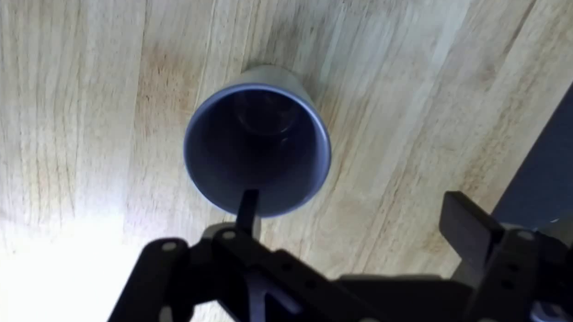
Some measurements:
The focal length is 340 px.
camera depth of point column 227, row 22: 0.285 m
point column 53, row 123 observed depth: 0.318 m
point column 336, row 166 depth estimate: 0.340 m
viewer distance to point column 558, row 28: 0.293 m
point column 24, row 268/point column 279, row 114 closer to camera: point column 279, row 114
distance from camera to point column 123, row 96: 0.309 m
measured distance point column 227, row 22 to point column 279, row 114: 0.089 m
